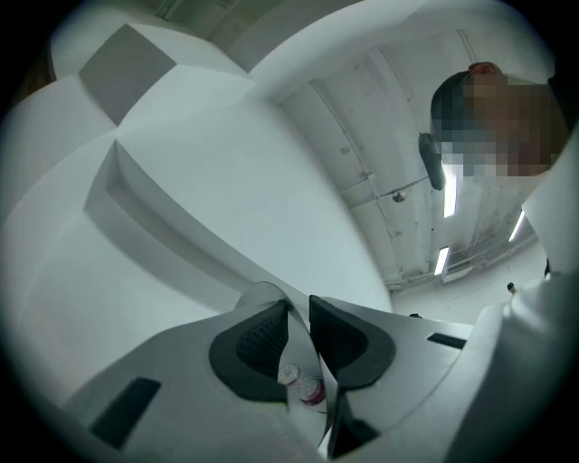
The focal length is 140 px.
### Hey, which is nearer the camera, point (188, 241) or point (340, 244)?
Point (188, 241) is closest.

### Of point (218, 207) and point (369, 188), which one is farther from the camera?
Point (369, 188) lies farther out.

### How far away does point (392, 151) sit from the point where this was shot?
It's 1249 mm away.

### How far is it from point (188, 241) over to point (218, 207)?
I get 176 mm.

### Compute the depth of point (220, 140) in camera coordinates.
I'd estimate 420 mm.

